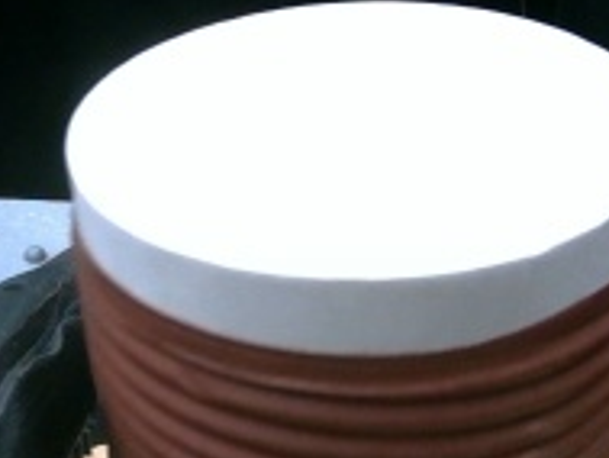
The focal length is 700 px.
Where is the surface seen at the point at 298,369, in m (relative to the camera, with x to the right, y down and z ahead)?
(-0.001, 0.012, 0.058)

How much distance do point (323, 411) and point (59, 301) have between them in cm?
4.0

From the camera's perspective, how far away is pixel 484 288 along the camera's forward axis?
2.23 inches

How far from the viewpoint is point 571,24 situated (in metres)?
1.495

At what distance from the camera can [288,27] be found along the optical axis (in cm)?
9.6

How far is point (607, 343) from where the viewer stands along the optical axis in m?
0.064

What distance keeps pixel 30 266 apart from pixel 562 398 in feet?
0.383

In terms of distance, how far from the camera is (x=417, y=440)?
60 millimetres

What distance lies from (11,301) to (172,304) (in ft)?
0.100

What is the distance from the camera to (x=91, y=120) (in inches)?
3.10

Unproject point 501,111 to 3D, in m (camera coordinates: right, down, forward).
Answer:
(0.021, -0.013, 0.076)

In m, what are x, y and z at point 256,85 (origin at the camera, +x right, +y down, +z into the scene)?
(-0.006, -0.017, 0.083)

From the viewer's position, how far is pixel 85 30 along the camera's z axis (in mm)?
1149

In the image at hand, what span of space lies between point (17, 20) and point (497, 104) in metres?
1.148

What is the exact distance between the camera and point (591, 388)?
6.5 centimetres

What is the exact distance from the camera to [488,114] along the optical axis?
7.5 cm
